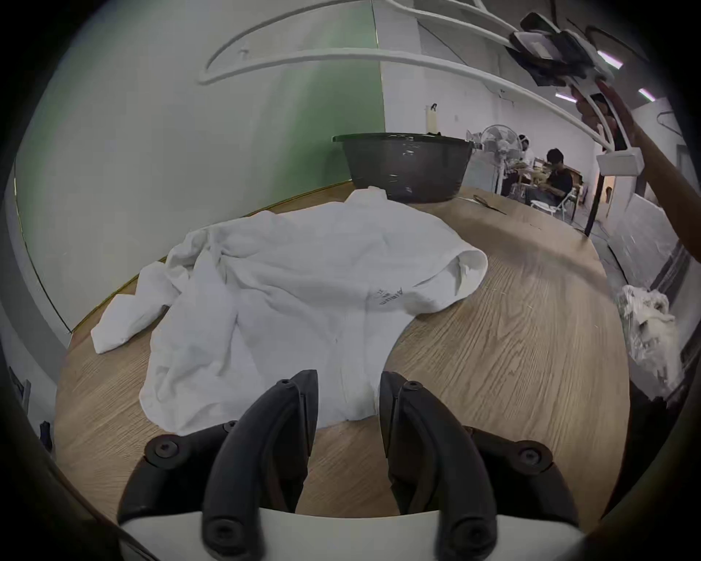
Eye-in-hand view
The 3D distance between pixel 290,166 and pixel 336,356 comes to 51.0 cm.
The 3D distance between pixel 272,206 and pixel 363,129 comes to 42.4 cm.
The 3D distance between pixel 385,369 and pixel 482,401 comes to 7.6 cm.
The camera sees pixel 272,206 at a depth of 48.6 cm.
